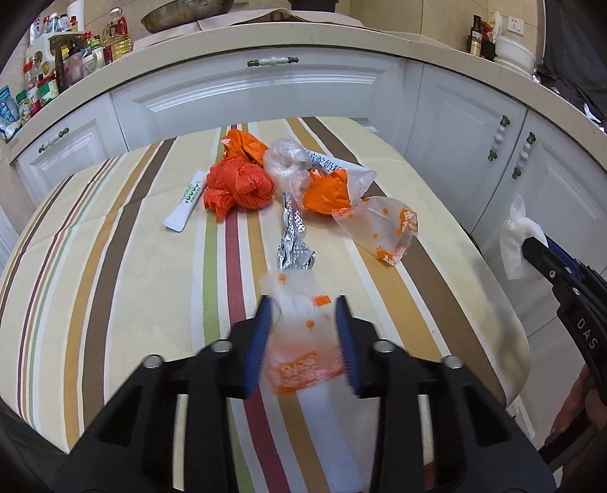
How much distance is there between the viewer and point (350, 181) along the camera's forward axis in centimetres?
21.7

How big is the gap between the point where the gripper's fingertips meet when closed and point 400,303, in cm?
7.6

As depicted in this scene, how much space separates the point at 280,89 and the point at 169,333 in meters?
0.562

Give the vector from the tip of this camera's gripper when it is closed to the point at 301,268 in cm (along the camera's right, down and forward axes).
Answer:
(-0.2, -1.9, 3.2)

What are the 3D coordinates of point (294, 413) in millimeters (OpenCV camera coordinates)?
(-6, 98, 110)

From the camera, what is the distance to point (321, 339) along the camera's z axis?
119 millimetres

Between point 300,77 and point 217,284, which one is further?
point 300,77

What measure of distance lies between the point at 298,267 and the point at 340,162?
0.126m

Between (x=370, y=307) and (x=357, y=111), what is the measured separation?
24.83 inches

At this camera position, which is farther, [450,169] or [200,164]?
[450,169]

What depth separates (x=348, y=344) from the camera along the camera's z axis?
8.6 centimetres

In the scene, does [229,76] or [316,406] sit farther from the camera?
[229,76]

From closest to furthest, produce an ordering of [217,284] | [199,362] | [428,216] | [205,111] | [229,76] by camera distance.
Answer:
[199,362] < [217,284] < [428,216] < [229,76] < [205,111]

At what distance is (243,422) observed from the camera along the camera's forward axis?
10.5 cm

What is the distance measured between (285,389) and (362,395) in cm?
7.0

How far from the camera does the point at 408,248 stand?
19.3 cm

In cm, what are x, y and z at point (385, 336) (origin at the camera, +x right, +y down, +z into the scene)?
(5.4, 6.1, 14.2)

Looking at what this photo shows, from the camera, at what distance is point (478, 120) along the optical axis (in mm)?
387

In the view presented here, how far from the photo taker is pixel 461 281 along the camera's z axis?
0.550 feet

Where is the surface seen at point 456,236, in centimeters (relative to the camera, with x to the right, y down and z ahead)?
(15.6, -0.9, 20.3)

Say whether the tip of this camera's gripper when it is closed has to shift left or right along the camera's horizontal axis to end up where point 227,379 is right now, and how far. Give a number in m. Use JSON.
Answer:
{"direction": "left", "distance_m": 0.025}

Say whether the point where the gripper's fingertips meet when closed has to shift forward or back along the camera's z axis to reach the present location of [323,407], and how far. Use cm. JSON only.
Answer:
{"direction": "back", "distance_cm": 1.8}

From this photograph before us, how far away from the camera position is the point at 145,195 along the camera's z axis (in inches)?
9.97

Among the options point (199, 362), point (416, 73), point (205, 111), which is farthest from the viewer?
point (416, 73)

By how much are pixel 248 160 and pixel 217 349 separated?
0.234 metres

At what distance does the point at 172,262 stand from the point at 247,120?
46.4cm

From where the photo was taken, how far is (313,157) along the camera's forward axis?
239mm
